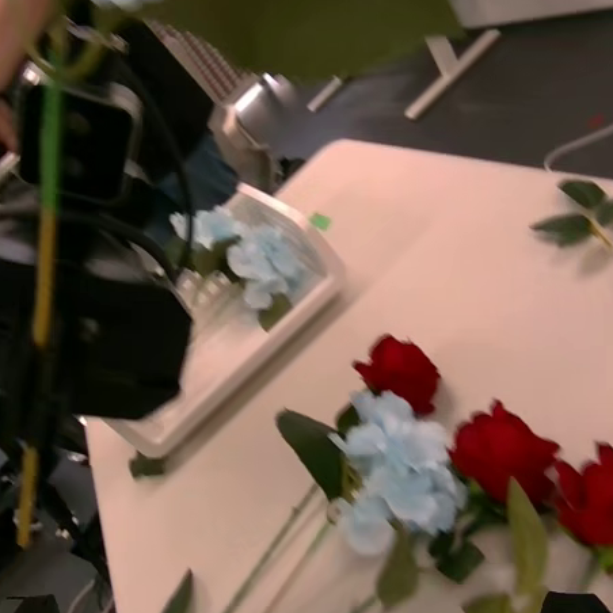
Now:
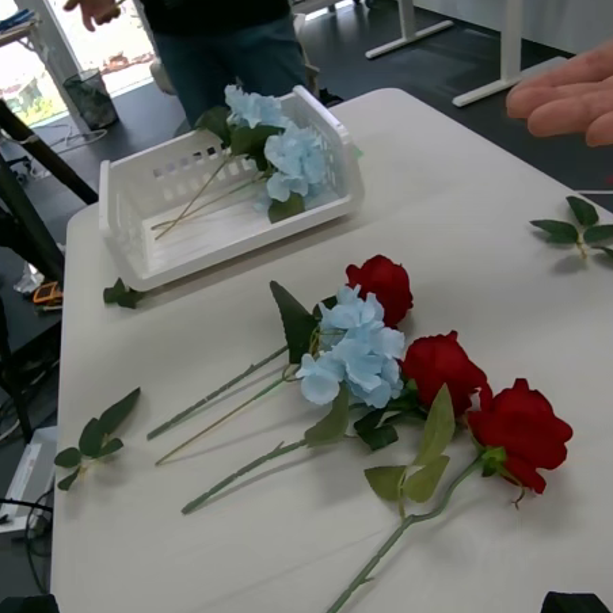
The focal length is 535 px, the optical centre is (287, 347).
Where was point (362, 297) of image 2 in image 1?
[380, 395]
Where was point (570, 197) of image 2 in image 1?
[561, 183]
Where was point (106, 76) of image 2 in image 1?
hidden
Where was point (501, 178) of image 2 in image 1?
[479, 191]
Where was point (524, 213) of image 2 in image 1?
[519, 220]
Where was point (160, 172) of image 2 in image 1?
hidden
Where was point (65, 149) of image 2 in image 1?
hidden
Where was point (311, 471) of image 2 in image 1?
out of view
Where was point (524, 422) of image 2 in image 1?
out of view
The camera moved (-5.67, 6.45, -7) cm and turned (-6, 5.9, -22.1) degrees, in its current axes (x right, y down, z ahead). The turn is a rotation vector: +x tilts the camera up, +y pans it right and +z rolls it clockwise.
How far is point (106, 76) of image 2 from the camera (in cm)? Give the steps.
Same point in image 1: hidden, so can't triangulate
Depth by eye: about 412.8 cm
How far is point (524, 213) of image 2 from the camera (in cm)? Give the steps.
Same point in image 1: (519, 220)
Lens distortion: small
Without the rotation = (519, 220) rotated by (6, -5.9, 22.1) degrees = (501, 253)
Disparity in y = 253 - 213 = 40 px
Pixels from centre = 253 - 347 = -94 px
Depth = (focal length * move down - pixels from centre * move ahead) / disparity = (535 * 6.45 - (-94) * (-7)) / 40 = (3450.75 - 658) / 40 = 2792.75 / 40 = 69.8 cm
